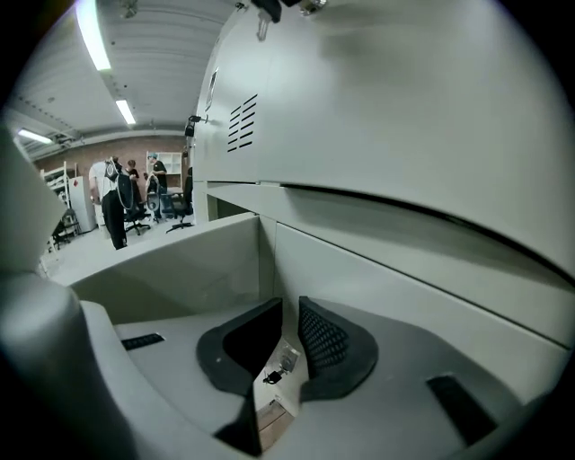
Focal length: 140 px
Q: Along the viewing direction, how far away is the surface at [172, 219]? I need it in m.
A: 2.548
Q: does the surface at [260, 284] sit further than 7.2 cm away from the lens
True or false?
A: True
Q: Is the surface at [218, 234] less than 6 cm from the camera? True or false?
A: False
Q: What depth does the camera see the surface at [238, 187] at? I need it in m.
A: 0.161
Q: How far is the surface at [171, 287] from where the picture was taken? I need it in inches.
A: 3.2
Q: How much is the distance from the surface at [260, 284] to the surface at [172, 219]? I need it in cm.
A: 353.7
